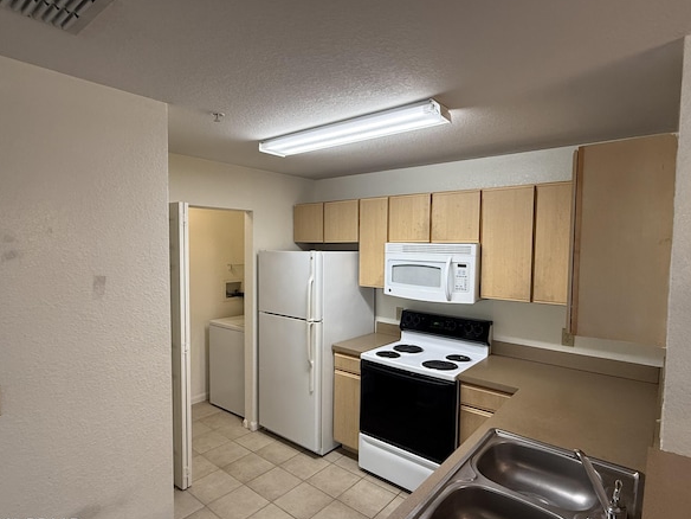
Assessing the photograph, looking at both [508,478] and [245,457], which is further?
[245,457]

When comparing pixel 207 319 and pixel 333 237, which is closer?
pixel 333 237

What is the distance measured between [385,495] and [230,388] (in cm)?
195

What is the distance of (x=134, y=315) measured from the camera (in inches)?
70.3

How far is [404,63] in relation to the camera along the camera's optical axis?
1.42 m

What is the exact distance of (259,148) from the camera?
259cm

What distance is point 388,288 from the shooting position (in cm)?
299

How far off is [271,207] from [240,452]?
2.12m

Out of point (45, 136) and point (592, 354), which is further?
point (592, 354)

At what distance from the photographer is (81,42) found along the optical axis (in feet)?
4.27

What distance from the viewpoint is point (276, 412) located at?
3344 mm

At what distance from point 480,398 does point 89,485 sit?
204cm

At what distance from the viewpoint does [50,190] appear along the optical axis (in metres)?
1.54

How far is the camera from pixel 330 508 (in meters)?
2.47

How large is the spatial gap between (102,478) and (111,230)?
3.58ft

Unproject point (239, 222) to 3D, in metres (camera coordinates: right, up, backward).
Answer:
(-1.24, 0.43, -4.53)

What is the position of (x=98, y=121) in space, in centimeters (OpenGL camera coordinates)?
(-105, 59, -166)

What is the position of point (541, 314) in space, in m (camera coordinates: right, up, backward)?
(1.38, -0.39, -2.67)

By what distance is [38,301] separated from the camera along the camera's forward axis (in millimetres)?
1520

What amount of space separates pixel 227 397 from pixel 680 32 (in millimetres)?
4112

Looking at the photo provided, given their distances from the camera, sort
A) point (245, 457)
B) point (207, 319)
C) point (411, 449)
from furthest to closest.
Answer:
point (207, 319), point (245, 457), point (411, 449)

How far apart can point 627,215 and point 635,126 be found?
45.1 inches

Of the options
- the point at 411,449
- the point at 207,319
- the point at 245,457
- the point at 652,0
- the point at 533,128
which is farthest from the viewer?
the point at 207,319
